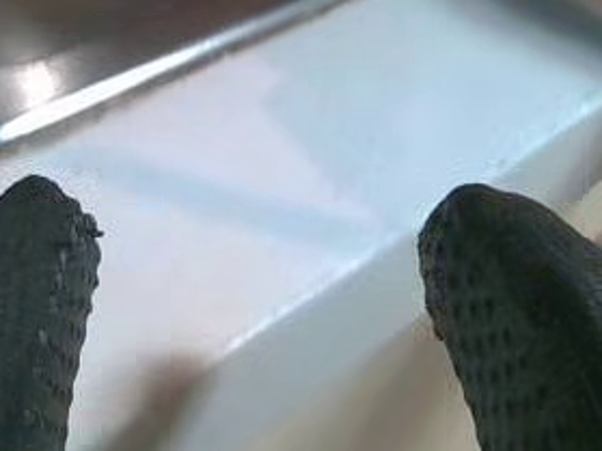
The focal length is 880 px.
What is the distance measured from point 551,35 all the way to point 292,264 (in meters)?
0.111

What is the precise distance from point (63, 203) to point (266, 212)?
0.283 ft

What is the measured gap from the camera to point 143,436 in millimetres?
148

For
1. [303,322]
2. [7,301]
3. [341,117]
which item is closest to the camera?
[7,301]

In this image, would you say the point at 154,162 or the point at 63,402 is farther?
the point at 154,162

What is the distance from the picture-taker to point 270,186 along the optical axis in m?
0.183

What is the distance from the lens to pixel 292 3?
22.6 cm

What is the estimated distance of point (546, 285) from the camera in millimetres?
82

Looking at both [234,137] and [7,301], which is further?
[234,137]

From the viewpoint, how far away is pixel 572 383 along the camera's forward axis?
0.073 m

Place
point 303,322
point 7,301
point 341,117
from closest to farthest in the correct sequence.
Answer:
point 7,301 < point 303,322 < point 341,117

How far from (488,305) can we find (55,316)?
0.042m

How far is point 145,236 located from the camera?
16.8 centimetres

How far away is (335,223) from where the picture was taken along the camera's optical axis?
0.179m

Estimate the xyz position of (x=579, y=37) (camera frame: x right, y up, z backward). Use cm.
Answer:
(7.2, 5.0, -23.8)

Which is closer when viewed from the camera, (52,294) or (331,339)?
(52,294)

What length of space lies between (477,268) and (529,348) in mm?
15

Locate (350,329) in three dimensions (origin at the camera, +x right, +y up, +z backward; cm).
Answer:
(1.0, -2.2, -18.9)

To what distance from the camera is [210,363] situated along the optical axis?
153mm

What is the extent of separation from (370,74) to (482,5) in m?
0.049

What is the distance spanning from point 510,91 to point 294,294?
0.282 ft

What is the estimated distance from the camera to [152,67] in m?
0.198

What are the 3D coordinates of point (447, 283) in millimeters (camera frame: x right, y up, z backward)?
(16, -6, -100)
